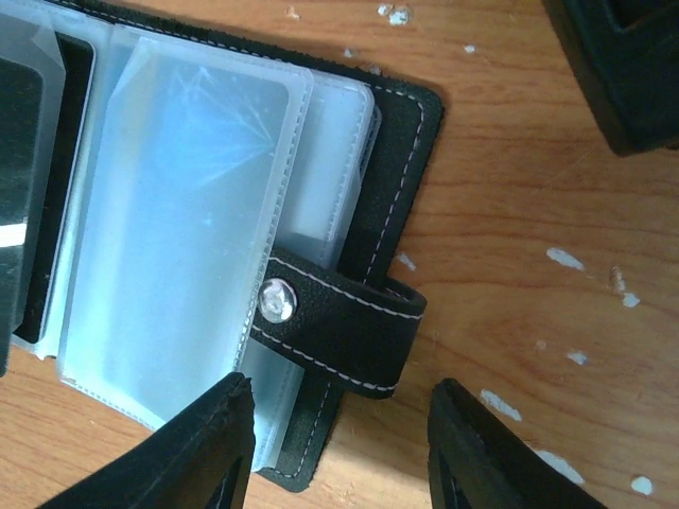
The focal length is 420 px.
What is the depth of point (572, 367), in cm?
8.8
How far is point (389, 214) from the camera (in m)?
0.091
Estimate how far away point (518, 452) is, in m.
0.060
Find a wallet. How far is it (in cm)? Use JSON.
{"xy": [208, 188], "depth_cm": 9.2}
